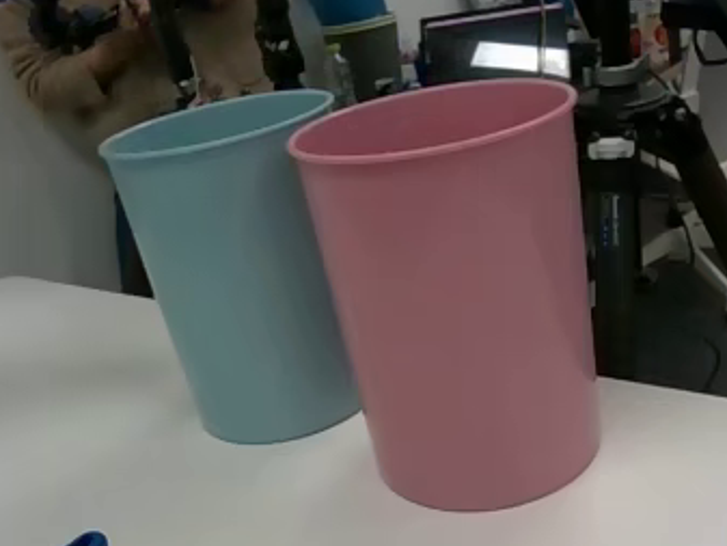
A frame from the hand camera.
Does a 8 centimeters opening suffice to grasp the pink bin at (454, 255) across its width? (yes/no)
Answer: no
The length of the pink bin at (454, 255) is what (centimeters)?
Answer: Around 26.5 centimeters long.
